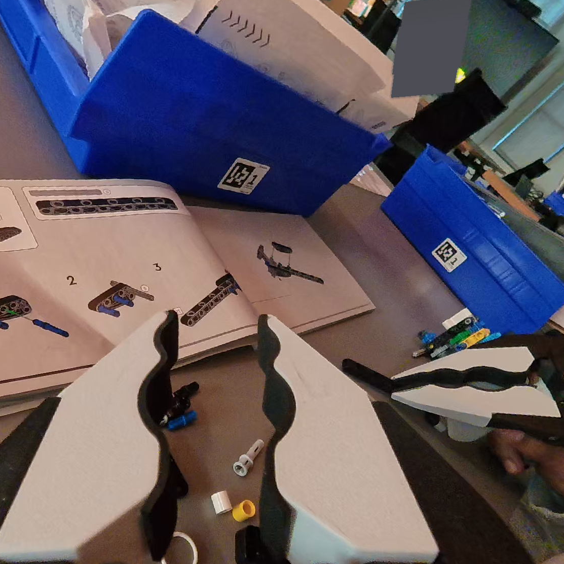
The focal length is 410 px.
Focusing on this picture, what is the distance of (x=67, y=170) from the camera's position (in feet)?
0.853

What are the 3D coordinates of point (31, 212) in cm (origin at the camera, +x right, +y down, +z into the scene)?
(-12.9, -3.4, 20.4)

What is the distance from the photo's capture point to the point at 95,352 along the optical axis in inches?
6.66

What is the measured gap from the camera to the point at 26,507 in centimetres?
5.8

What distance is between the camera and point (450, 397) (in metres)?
0.299

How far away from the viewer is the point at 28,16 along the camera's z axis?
0.832ft

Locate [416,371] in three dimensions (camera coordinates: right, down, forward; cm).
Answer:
(10.0, 7.2, 32.0)

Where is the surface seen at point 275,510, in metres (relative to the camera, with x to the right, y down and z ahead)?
(-0.001, 0.042, 0.069)

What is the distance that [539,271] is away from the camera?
57.7 cm

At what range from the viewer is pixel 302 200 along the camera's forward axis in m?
0.434

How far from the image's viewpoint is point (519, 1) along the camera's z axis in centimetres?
578.4

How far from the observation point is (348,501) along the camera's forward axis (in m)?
0.067
